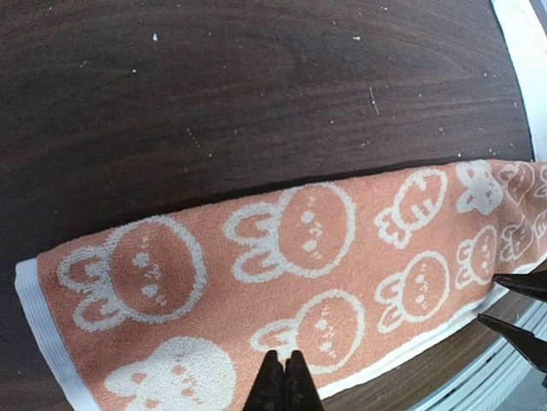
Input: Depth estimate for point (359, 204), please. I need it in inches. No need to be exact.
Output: ~6 in
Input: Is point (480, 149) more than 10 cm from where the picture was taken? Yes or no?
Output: Yes
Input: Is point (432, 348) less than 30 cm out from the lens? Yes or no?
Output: Yes
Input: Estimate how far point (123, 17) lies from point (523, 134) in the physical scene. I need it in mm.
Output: ~378 mm
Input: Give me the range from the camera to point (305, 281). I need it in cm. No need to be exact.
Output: ~14 cm
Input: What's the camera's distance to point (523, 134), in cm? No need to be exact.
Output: ~24 cm
